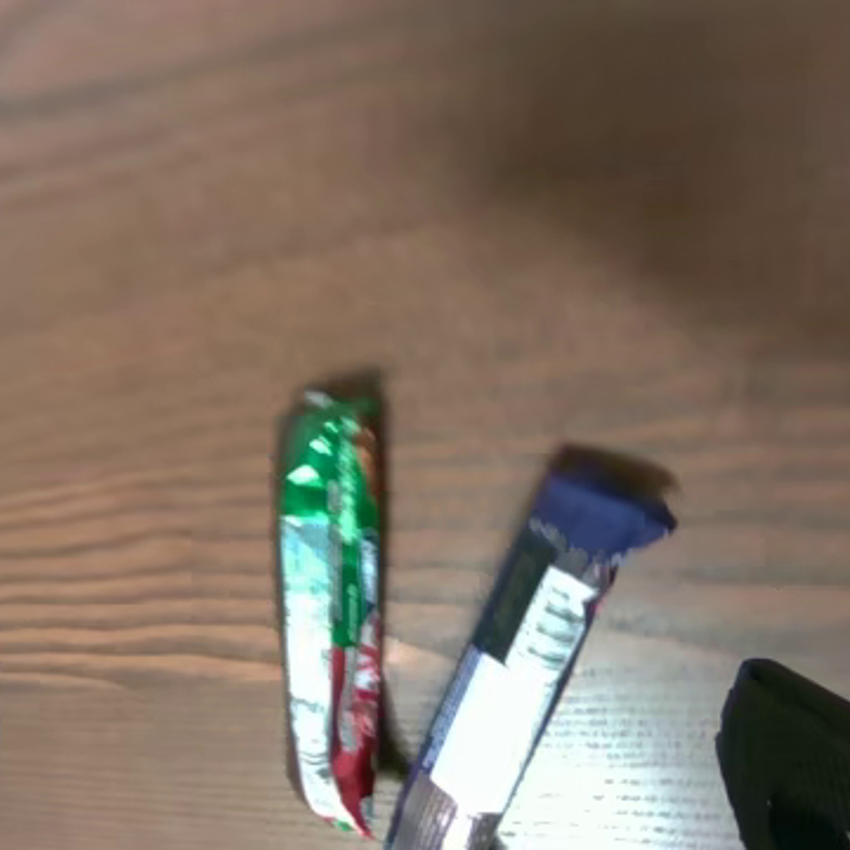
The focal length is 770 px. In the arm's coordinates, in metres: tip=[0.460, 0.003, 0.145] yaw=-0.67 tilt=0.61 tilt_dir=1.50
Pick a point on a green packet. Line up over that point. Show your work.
Green packet: pixel (329, 471)
Where the gripper would land: (512, 562)
Offset right in the picture ≈ -0.055 m
Offset up in the picture ≈ 0.026 m
Picture right, in the arm's axes = (cos(yaw), sin(yaw)) = (cos(-0.67), sin(-0.67)) = (0.784, -0.621)
Picture up, in the arm's axes = (-sin(yaw), cos(yaw)) = (0.621, 0.784)
Move = offset right × picture right + offset up × picture up = -0.055 × (0.784, -0.621) + 0.026 × (0.621, 0.784) = (-0.027, 0.055) m
Goal = tip + move = (0.460, 0.003) + (-0.027, 0.055) = (0.433, 0.058) m
Length of the move = √((-0.027)² + 0.055²) = 0.061 m
Lined up to begin with (within 0.02 m)? 0.061 ≥ 0.02, so no
